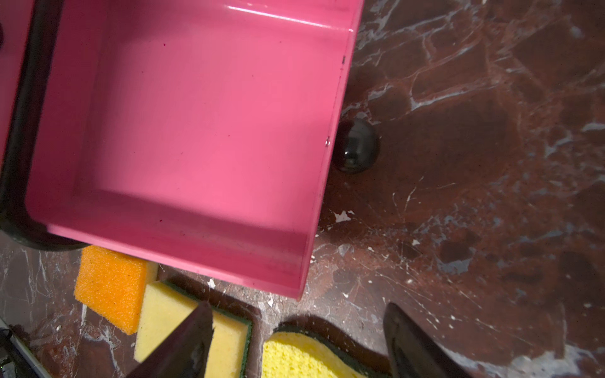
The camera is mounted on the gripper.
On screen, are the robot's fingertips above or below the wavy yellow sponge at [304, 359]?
Above.
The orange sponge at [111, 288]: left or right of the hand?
Left.
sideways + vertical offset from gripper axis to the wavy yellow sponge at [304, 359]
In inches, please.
Right: 0.2in, down: 2.9in.
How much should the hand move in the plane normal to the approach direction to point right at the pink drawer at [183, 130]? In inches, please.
Left: 3.2in, up: 2.2in.
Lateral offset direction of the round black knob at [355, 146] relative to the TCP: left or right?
Right.
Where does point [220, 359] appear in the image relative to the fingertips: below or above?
Below.
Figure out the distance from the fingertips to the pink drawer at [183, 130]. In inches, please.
5.2in.
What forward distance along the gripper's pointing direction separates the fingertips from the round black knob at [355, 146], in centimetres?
5.2cm.
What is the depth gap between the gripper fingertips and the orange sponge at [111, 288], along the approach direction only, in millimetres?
101mm.
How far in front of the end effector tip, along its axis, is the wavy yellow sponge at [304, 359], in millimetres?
19mm.
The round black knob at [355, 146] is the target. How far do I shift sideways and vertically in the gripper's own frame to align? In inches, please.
Right: 1.3in, up: 2.2in.
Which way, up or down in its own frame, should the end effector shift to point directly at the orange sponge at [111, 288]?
Down.
